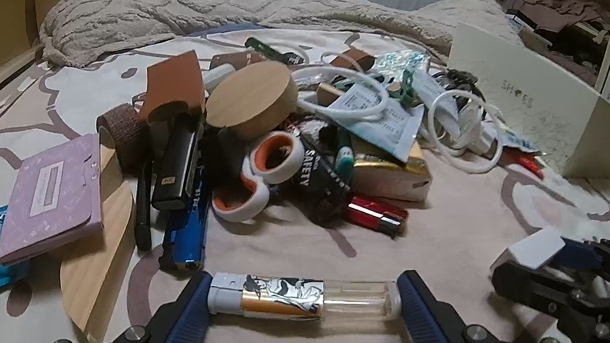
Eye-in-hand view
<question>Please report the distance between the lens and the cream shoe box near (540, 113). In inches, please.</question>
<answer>10.1</answer>
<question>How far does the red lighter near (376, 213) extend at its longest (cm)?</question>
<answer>3.4</answer>
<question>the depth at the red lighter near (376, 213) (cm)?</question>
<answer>15.2</answer>
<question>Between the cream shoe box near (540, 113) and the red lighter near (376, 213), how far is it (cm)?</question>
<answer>30.3</answer>
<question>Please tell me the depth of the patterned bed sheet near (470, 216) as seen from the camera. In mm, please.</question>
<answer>166</answer>
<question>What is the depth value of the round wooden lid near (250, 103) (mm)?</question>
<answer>170</answer>
